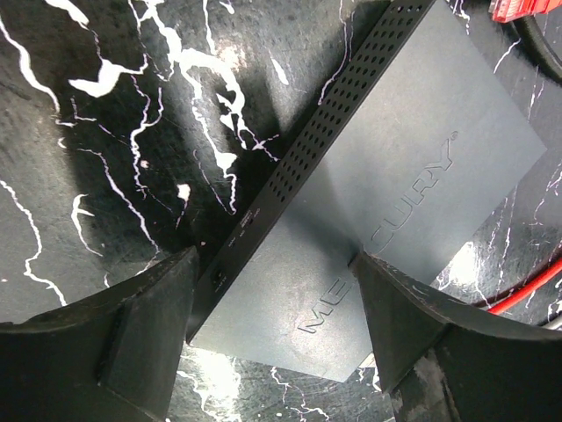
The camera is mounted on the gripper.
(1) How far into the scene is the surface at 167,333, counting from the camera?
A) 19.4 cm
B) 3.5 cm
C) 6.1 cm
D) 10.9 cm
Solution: D) 10.9 cm
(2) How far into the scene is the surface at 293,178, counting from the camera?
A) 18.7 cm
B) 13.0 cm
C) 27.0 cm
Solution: B) 13.0 cm
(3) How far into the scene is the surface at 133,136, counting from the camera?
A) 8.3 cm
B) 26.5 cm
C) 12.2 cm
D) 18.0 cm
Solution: C) 12.2 cm
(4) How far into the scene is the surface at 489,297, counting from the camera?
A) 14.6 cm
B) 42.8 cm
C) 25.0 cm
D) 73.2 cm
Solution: C) 25.0 cm
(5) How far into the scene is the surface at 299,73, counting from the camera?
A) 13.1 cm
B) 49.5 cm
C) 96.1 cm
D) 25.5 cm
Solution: A) 13.1 cm
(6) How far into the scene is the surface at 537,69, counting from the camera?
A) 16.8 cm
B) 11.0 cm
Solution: A) 16.8 cm
